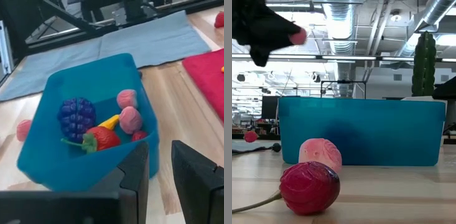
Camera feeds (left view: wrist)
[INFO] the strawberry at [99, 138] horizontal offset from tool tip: 5 cm to the left
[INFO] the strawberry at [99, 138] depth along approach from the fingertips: 10 cm
